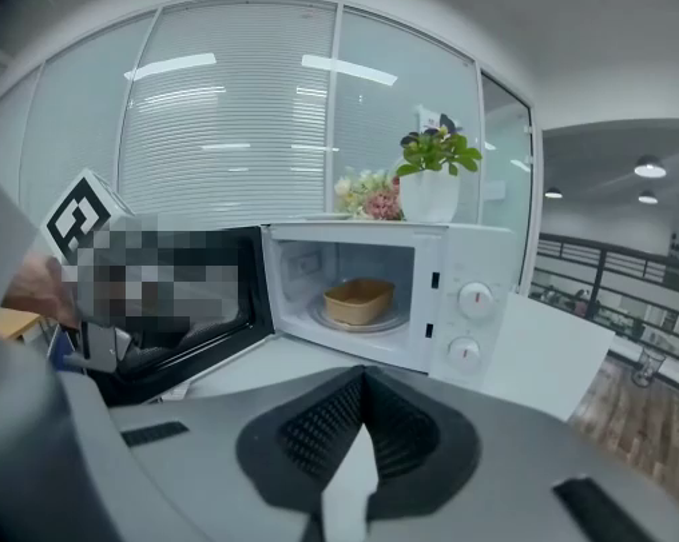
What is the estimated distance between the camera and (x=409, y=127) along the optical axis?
3.119 feet

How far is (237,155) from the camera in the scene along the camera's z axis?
0.813 metres

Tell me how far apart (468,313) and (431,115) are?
1.316 meters

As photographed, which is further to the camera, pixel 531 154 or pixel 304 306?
pixel 531 154

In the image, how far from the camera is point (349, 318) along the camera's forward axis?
383 mm

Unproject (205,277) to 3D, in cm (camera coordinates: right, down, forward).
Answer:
(-22.9, 1.1, 31.9)

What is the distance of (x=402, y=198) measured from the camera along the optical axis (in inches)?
10.91

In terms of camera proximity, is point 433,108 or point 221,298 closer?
point 221,298

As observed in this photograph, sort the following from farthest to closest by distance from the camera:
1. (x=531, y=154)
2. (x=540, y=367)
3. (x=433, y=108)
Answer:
(x=531, y=154) > (x=433, y=108) > (x=540, y=367)

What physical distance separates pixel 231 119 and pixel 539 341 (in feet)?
4.519

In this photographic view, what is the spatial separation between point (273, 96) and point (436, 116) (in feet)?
3.095

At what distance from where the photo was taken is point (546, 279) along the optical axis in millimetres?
2022

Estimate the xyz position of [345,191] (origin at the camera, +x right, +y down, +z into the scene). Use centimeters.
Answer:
(1.0, -16.5, 40.1)

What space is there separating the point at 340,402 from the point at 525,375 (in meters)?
0.386

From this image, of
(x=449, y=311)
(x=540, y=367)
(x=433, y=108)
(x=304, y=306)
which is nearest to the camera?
(x=449, y=311)

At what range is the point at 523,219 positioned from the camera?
1444 mm

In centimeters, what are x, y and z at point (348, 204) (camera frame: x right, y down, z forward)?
(1.7, -14.1, 41.7)

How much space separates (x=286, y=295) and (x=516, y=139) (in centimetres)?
228.8

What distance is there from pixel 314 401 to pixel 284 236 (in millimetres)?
332

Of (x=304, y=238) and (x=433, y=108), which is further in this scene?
(x=433, y=108)

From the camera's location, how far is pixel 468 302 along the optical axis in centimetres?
19.4

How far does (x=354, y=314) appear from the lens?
37.4 cm

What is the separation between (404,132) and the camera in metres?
0.954
